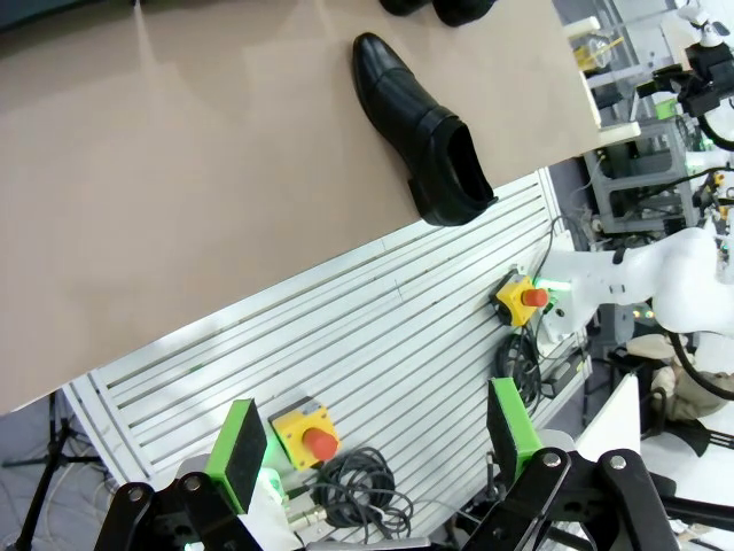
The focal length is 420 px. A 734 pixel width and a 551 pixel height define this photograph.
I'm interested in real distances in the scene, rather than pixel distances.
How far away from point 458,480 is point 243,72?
817 mm

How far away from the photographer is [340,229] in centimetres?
48.4

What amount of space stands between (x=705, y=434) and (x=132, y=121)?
2.829m

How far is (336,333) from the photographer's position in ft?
2.096

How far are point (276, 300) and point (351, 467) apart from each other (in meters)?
0.298

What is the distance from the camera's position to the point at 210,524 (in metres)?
0.083

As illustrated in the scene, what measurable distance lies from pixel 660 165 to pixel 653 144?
0.212 meters

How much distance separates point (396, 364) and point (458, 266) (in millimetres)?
219

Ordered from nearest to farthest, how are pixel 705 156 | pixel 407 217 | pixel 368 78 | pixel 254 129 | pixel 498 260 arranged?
pixel 254 129
pixel 368 78
pixel 407 217
pixel 498 260
pixel 705 156

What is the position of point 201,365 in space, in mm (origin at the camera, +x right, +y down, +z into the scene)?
(-229, 113, 529)

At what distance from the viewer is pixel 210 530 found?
8.0cm

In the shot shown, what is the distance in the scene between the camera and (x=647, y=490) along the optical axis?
75 mm

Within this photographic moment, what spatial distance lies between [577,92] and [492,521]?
97.2 centimetres

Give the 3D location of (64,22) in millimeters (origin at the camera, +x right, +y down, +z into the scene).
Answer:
(-327, -279, 294)

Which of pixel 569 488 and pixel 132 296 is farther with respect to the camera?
pixel 132 296

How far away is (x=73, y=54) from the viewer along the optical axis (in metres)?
0.307

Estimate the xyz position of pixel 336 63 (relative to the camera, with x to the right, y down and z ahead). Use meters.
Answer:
(-0.042, -0.275, 0.476)

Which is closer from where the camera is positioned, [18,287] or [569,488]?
[569,488]

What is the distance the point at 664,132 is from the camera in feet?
5.772

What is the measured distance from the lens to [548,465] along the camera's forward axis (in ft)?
0.303

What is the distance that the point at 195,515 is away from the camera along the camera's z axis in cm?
8.5

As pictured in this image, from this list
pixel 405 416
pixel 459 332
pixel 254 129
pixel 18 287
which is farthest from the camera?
pixel 459 332
